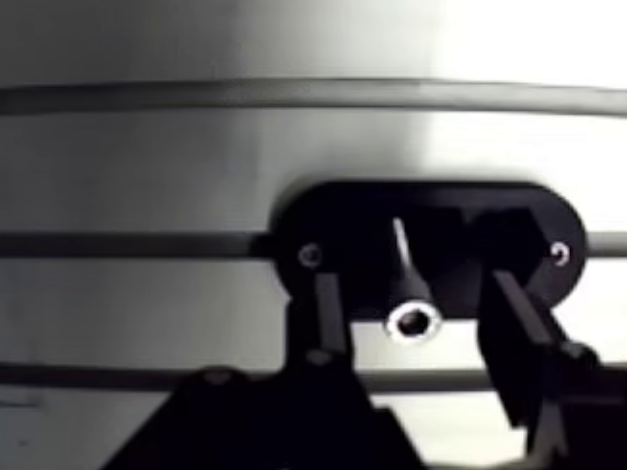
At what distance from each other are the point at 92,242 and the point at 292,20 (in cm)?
10.1

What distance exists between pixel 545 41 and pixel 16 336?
210mm

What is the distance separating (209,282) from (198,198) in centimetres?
2.9

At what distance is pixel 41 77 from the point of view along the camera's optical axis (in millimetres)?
225

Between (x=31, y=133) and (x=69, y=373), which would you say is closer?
(x=31, y=133)

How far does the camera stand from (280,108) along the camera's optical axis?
23.1 centimetres

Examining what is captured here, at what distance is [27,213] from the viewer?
237mm

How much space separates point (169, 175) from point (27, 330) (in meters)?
0.08

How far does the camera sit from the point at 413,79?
0.756ft

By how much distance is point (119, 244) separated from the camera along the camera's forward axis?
0.25 m

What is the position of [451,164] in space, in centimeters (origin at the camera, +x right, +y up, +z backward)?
(4.5, 2.3, -23.7)

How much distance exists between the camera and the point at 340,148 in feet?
0.77

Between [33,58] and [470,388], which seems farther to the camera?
[470,388]

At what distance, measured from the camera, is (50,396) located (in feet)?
0.84

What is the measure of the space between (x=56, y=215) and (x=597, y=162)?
0.18 m

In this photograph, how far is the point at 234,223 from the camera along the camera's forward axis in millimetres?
240

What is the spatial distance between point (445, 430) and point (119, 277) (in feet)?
0.42

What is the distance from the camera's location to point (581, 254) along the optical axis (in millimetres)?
234

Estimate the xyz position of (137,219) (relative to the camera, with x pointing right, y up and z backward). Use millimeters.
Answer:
(-58, 5, -239)

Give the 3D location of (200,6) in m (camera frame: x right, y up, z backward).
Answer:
(-0.035, 0.072, -0.221)

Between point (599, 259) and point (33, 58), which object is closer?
point (33, 58)
